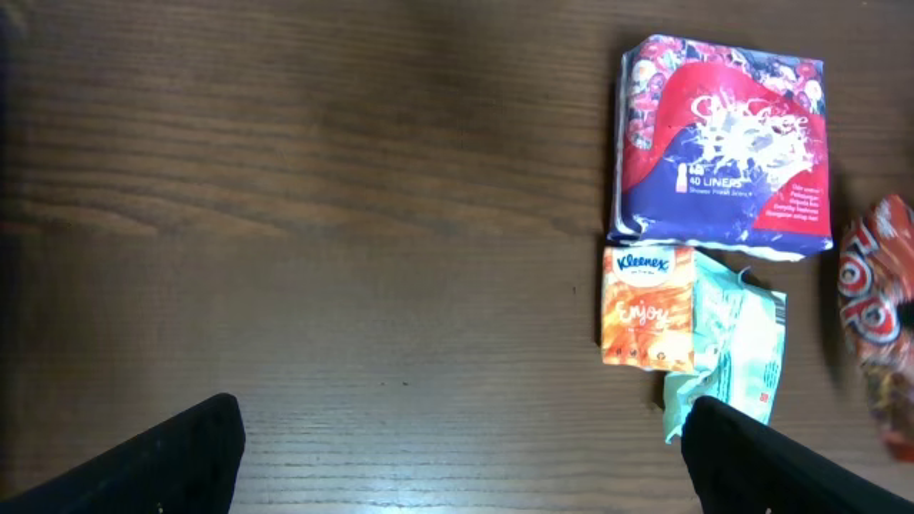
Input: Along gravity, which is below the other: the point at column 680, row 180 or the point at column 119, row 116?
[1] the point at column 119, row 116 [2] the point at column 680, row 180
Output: [1]
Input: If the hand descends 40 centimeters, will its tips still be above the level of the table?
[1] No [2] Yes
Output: [1]
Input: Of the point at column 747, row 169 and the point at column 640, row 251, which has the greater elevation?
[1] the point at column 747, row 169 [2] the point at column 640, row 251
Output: [1]
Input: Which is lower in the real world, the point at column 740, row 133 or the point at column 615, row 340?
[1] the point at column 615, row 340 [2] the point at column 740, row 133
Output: [1]
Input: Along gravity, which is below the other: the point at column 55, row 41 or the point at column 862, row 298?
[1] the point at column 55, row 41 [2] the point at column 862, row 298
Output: [1]
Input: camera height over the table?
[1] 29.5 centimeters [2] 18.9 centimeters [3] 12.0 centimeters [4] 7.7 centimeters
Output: [1]
